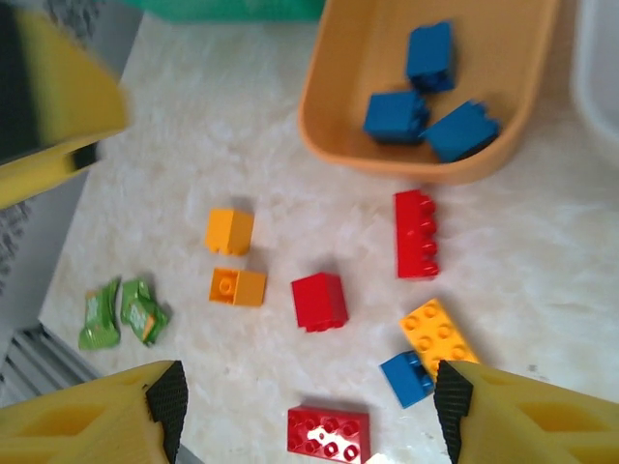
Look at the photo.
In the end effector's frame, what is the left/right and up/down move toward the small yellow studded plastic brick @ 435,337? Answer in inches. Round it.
3 inches right, 4 inches down

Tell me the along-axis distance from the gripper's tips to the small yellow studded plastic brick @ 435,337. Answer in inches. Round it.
5 inches

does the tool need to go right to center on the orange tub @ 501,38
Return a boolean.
true

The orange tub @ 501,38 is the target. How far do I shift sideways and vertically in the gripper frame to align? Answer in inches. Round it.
6 inches right, 3 inches up

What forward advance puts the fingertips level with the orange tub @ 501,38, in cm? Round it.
26 centimetres

